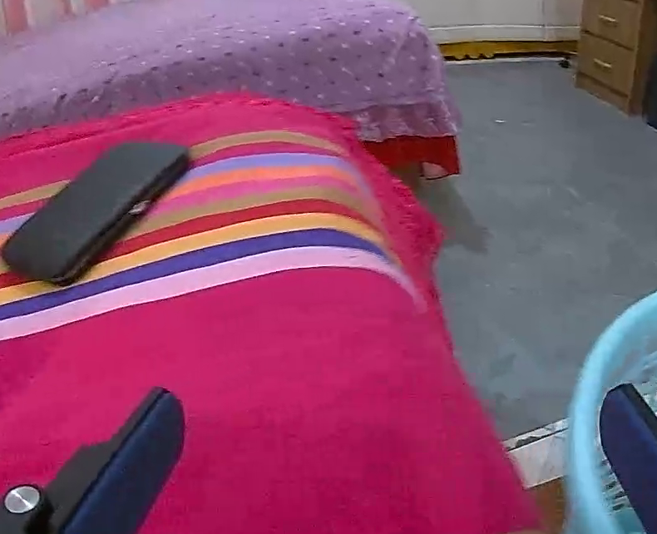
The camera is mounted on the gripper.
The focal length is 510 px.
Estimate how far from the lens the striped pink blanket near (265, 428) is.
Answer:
0.195 m
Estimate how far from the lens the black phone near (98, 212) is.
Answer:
0.319 m
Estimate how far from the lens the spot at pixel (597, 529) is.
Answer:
0.144 m
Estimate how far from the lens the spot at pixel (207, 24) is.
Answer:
1.052 m
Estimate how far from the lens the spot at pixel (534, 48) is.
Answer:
2.440 m
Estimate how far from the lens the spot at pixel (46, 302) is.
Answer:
0.273 m
